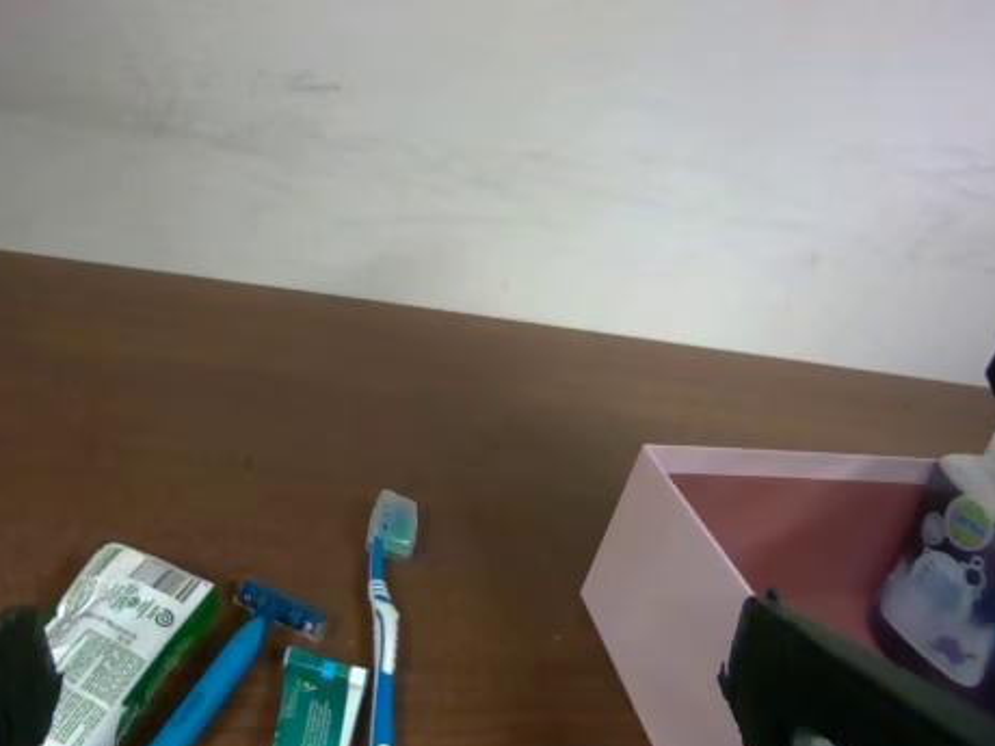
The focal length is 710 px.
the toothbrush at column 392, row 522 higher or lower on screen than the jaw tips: higher
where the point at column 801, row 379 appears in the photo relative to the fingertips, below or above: above
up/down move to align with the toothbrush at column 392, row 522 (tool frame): down: 14 centimeters
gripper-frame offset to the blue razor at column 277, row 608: left: 5 centimeters, then down: 14 centimeters, then forward: 16 centimeters
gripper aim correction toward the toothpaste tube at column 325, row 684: left: 3 centimeters, then down: 15 centimeters
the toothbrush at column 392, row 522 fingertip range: 26 centimeters
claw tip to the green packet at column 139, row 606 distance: 20 centimeters
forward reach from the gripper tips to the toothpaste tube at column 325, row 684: 12 centimeters
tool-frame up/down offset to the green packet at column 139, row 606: down: 12 centimeters
